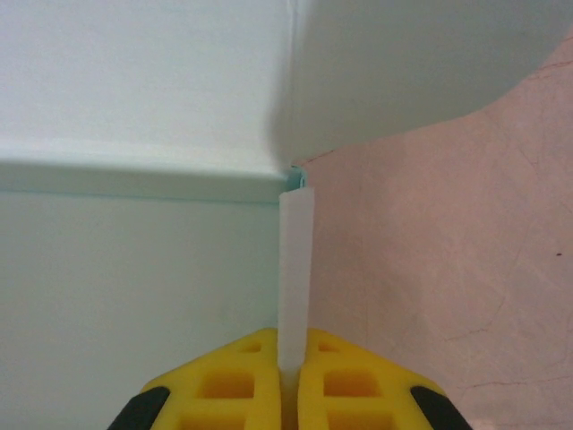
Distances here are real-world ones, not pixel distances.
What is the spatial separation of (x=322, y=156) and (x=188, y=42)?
2.25 inches

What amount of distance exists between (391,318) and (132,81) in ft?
0.377

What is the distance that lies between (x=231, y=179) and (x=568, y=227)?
103 mm

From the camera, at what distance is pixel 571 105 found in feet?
0.342

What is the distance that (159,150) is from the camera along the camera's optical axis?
11.5 cm

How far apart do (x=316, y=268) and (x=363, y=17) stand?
80mm

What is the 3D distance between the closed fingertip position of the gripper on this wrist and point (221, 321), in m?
0.031

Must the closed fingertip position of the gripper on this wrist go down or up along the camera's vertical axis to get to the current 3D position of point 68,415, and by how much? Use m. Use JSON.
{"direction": "down", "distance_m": 0.034}

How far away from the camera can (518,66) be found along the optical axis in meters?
0.106

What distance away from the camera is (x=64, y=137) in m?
0.118

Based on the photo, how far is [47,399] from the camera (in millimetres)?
122

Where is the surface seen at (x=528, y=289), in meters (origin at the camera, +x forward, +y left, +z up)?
(0.106, -0.075, -0.022)

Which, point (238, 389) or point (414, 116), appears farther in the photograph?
point (414, 116)

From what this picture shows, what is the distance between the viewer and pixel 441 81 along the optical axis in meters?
0.107

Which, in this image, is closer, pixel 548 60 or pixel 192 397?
pixel 192 397

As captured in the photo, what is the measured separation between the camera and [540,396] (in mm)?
106

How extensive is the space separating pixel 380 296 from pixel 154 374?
0.265 feet

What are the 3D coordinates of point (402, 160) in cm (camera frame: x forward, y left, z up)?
(11.2, -3.8, 1.8)

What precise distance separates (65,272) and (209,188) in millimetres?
58

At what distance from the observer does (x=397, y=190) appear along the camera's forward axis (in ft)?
0.370

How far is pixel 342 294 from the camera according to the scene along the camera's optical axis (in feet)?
0.380

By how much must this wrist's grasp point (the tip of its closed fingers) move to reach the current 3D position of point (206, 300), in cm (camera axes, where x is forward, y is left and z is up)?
(2.2, 2.6, 0.7)

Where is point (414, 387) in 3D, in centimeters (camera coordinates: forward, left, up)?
(6.3, -2.4, -3.1)

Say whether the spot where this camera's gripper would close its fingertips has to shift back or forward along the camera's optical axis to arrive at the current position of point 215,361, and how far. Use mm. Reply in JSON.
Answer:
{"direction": "back", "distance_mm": 19}

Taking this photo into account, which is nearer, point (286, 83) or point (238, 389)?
point (238, 389)
